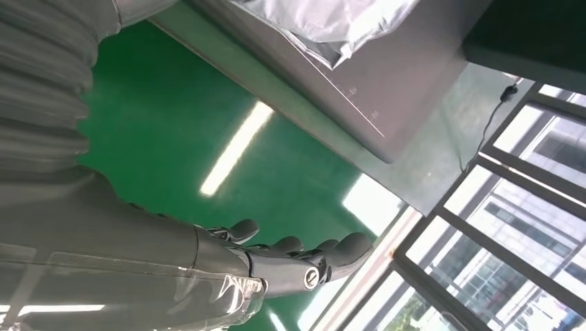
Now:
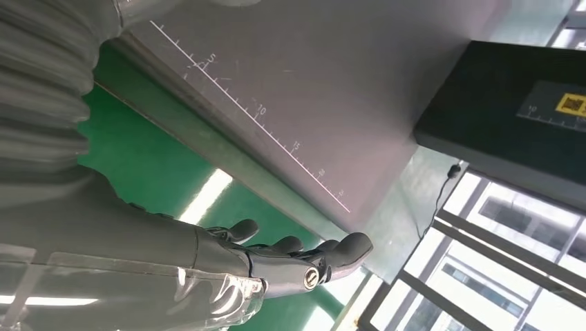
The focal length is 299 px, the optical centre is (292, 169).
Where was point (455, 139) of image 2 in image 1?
[514, 51]
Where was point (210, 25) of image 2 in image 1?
out of view
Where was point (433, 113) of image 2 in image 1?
[490, 21]
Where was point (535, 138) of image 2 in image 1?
out of view
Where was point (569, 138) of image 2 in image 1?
out of view
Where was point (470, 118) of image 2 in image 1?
[537, 24]
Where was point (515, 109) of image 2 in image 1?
out of view
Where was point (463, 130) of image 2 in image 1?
[525, 40]
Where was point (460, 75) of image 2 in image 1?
out of view
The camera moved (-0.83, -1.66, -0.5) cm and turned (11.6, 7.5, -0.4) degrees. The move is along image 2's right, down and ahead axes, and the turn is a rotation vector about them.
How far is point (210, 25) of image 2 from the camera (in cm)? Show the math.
Match in image 1: out of view, so can't triangulate
Depth ≈ 16.5 cm
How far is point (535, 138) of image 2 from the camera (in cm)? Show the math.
Match in image 1: out of view, so can't triangulate
Depth ≈ 28.1 cm
